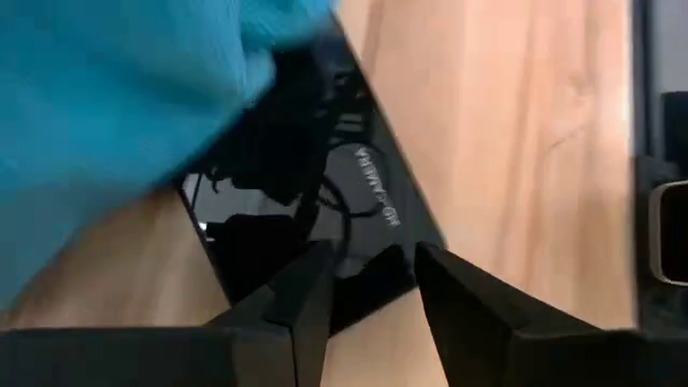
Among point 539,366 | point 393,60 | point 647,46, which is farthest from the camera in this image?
point 647,46

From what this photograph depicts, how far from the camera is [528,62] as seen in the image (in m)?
0.158

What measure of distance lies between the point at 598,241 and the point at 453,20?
0.380ft

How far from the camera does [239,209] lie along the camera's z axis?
0.106 m

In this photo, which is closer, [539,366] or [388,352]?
[539,366]

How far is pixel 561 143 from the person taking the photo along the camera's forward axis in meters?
0.155

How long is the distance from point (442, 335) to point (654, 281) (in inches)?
4.92

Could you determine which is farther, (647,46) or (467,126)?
(647,46)

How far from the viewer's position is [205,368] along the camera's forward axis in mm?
34

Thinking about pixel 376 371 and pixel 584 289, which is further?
pixel 584 289

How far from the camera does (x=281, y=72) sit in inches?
4.53

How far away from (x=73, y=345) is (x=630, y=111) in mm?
222

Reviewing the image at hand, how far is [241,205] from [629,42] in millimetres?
208

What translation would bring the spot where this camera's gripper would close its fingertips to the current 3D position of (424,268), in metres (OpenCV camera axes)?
(0.012, 0.001, -0.011)

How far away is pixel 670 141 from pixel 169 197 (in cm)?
22.3

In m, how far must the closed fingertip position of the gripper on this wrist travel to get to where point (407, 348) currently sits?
0.038

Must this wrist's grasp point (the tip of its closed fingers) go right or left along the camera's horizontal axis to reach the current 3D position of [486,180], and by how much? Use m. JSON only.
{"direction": "right", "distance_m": 0.047}

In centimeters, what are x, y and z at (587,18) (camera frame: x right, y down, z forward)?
(12.1, -9.0, 17.3)

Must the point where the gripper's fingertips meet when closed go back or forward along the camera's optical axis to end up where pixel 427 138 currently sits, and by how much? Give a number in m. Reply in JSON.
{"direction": "forward", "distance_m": 0.028}

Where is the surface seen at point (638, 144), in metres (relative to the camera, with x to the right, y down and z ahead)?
(0.140, -0.025, 0.166)

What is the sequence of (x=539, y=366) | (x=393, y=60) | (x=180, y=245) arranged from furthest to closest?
(x=393, y=60)
(x=180, y=245)
(x=539, y=366)

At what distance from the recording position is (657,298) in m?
0.147

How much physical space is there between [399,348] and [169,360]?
101 millimetres

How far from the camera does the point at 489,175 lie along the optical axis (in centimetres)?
14.3

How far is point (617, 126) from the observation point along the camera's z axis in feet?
0.544

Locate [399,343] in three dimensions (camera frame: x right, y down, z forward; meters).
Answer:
(0.018, 0.051, 0.122)

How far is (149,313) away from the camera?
0.103 meters
